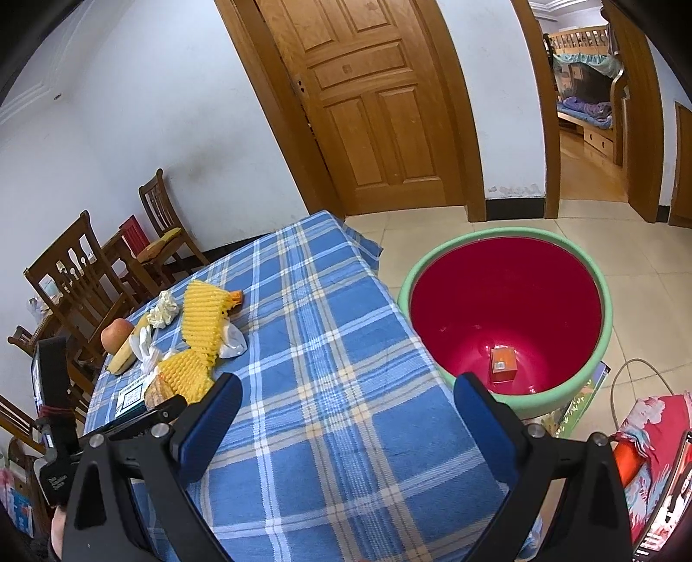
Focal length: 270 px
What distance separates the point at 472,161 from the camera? 1019 millimetres
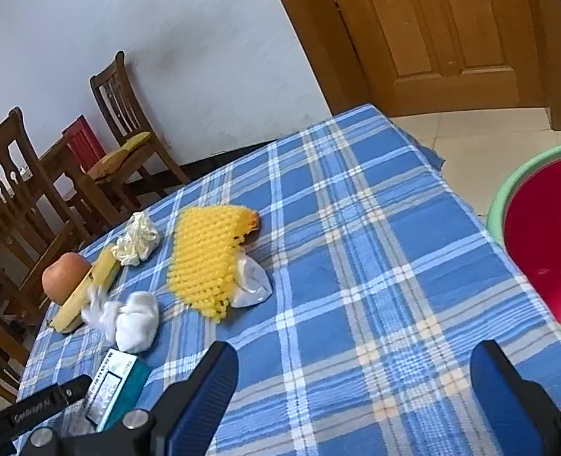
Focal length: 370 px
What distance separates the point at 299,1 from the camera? 1186 millimetres
